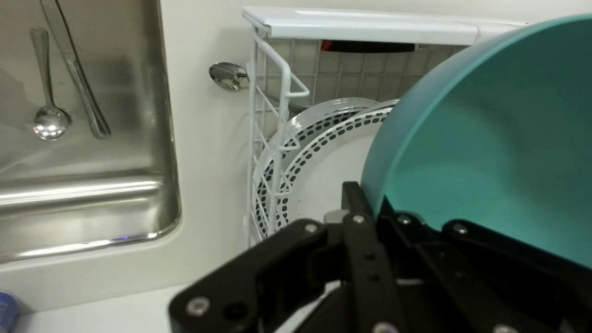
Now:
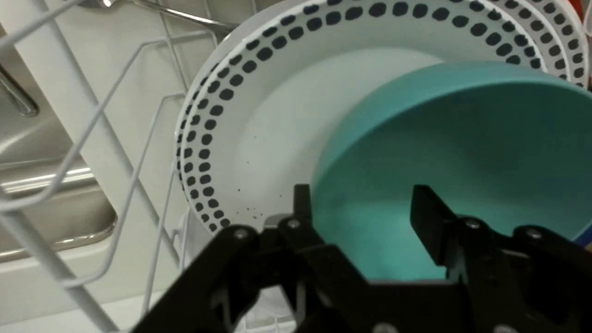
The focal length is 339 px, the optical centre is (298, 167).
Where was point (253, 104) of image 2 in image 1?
[324, 155]
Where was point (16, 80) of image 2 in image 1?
[103, 113]
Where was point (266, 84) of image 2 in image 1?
[334, 146]
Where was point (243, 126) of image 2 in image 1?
[315, 165]
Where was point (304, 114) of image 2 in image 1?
[346, 162]
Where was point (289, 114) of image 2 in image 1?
[339, 161]
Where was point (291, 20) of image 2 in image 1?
[356, 120]
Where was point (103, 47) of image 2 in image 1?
[223, 110]
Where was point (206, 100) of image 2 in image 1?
[306, 151]
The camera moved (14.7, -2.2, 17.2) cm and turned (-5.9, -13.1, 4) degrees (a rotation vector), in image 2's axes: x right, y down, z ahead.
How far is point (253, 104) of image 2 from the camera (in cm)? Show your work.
Match in image 1: (324, 155)
Lens distortion: small
Without the rotation = (324, 155) rotated by (5.9, 13.1, -4) degrees = (403, 114)
Shift in x = 403 - 253 = 150 px
Pixels from centre = 403 - 298 = 105 px
Depth = (focal length * move right - pixels from centre * move ahead) / shift = (339 * 14.7 - 105 * 17.2) / 150 = (4983.3 - 1806) / 150 = 3177.3 / 150 = 21.2 cm
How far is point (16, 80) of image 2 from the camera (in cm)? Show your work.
Match in image 1: (103, 113)
Lens distortion: small
Without the rotation = (103, 113) rotated by (5.9, 13.1, -4) degrees = (189, 94)
Shift in x = 189 - 16 = 173 px
Pixels from centre = 189 - 298 = -109 px
Depth = (focal length * move right - pixels from centre * move ahead) / shift = (339 * 14.7 - (-109) * 17.2) / 173 = (4983.3 - (-1874.8)) / 173 = 6858.1 / 173 = 39.6 cm
